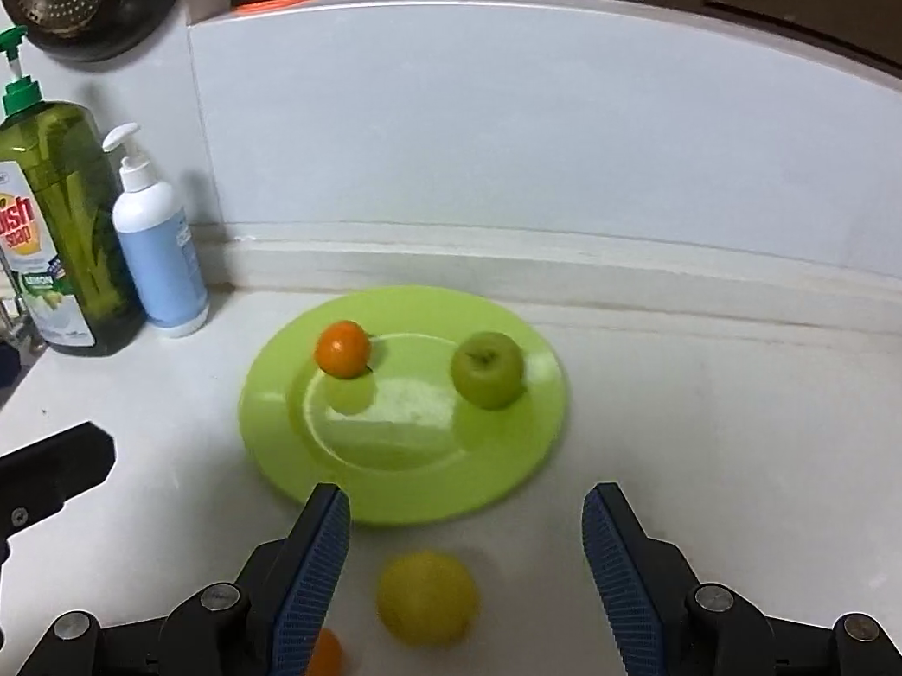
The lime-green plate located at <277, 439> would fall on which page of a book spread, right or left, if the image is printed as-is? -> left
Swinging the camera to the left, is the lime-green plate located at <277, 439> lost from view later or earlier than the middle of the current shot? -> later
If a lid made to fit the lime-green plate located at <277, 439> were put over the yellow citrus fruit located at <427, 596>, would it be too small? -> no
If a robot planned a grasp for the lime-green plate located at <277, 439> assuming it was the size of the yellow citrus fruit located at <427, 596>, would it overestimate or underestimate the object's width? -> underestimate
If a radar at the camera scanned the scene, which of the yellow citrus fruit located at <427, 596> or the green apple located at <489, 369> would give the shorter echo delay? -> the yellow citrus fruit
If depth keying removed only the more distant of the yellow citrus fruit located at <427, 596> and the green apple located at <489, 369>, would the green apple located at <489, 369> disappear from the picture? -> yes
